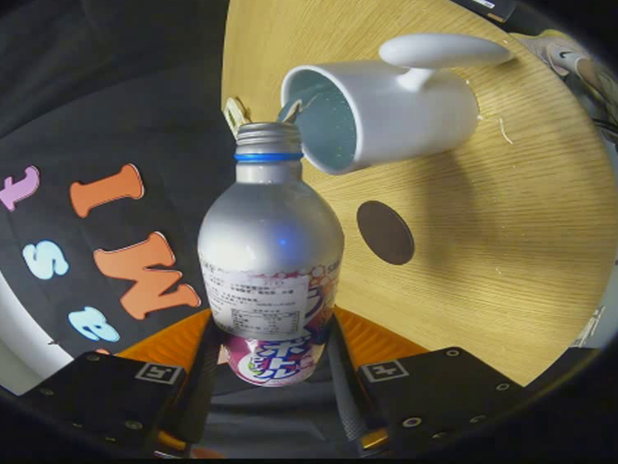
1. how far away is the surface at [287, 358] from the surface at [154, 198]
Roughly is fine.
66 centimeters
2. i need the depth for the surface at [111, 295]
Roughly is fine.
62 centimeters
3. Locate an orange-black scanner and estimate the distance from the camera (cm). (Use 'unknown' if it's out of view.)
unknown
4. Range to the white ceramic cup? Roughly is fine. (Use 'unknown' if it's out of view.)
9 centimeters
